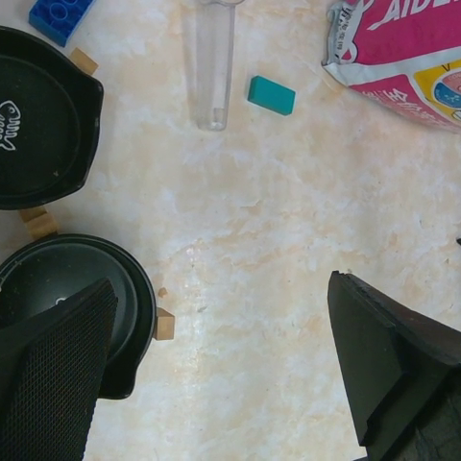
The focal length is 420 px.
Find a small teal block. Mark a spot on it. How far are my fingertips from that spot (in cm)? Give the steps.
Where the fingertips would meet: pixel (226, 284), depth ≈ 14.9 cm
Small teal block: pixel (272, 96), depth ≈ 43.5 cm
Ahead = object depth - fingertip depth = 43.5 - 14.9 = 28.6 cm
Right of the fingertips ≈ 4.8 cm
Down from the fingertips ≈ -16.0 cm
Total distance = √(ahead² + right² + down²) = √(28.6² + 4.8² + (-16.0)²) = 33.1 cm
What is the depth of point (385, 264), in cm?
53.4
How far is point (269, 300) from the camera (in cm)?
45.3
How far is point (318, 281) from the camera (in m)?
0.48
